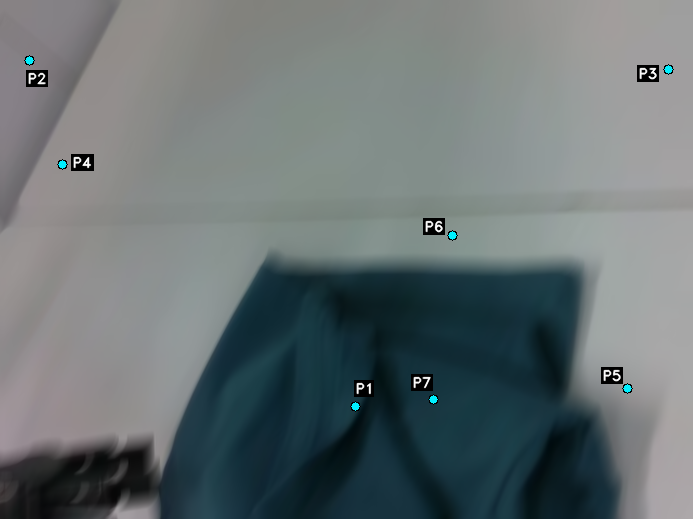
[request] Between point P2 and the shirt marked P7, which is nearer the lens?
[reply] The shirt marked P7.
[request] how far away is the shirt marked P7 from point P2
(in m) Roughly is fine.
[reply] 0.75 meters.
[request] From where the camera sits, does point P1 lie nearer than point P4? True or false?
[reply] True.
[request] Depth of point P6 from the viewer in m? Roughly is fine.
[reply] 0.46 meters.
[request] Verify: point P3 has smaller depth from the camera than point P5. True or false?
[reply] False.
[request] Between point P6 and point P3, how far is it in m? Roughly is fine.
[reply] 0.18 meters.
